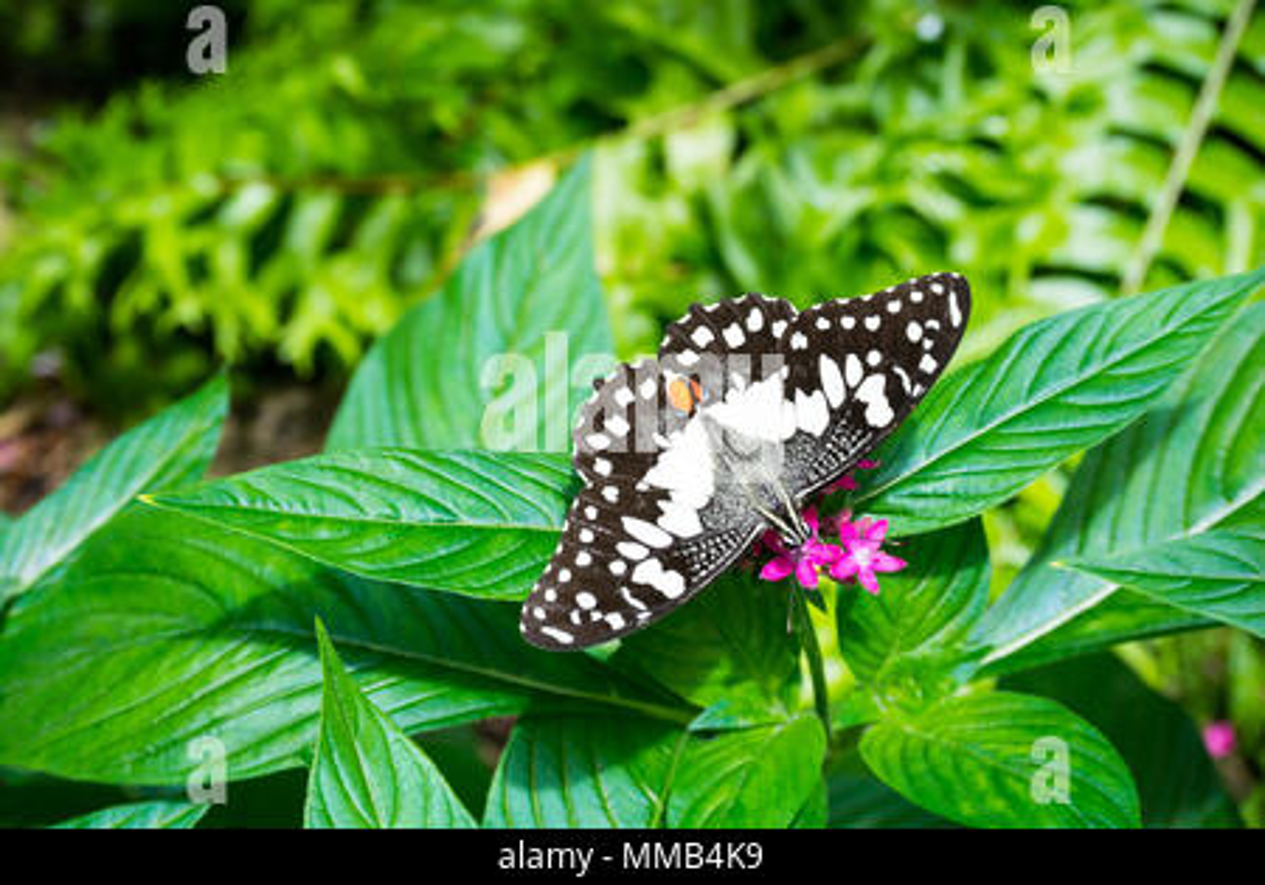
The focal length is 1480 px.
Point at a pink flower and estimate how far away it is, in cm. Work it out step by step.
Position in the image: (799, 557)
Opposite edges: (760, 574), (833, 546)
Apparent size = sqrt((833 - 760)^2 + (574 - 546)^2) = 78 px
Physical size: about 1.2 cm
Distance from the camera = focal length * physical size / apparent size = 1480 * 1.2 / 78 = 22.8 cm
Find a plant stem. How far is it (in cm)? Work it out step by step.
Position in the image: (811, 656)
Opposite edges: (796, 588), (827, 740)
Apparent size = sqrt((827 - 796)^2 + (740 - 588)^2) = 155 px
Physical size: about 2.4 cm
Distance from the camera = focal length * physical size / apparent size = 1480 * 2.4 / 155 = 22.9 cm
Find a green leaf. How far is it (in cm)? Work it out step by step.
Position in the image: (403, 512)
Opposite edges: (156, 501), (560, 523)
Apparent size = sqrt((560 - 156)^2 + (523 - 501)^2) = 405 px
Physical size: about 6.2 cm
Distance from the camera = focal length * physical size / apparent size = 1480 * 6.2 / 405 = 22.7 cm
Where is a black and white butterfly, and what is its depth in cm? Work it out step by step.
Position in the image: (729, 442)
Opposite edges: (521, 622), (954, 273)
Apparent size = sqrt((954 - 521)^2 + (622 - 273)^2) = 556 px
Physical size: about 8.6 cm
Distance from the camera = focal length * physical size / apparent size = 1480 * 8.6 / 556 = 22.9 cm
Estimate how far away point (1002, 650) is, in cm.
25.5
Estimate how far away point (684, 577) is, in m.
0.217
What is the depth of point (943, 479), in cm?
23.1
